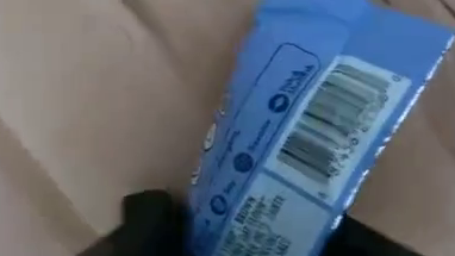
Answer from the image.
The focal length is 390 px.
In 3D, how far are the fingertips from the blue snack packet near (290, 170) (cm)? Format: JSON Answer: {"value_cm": 4.1}
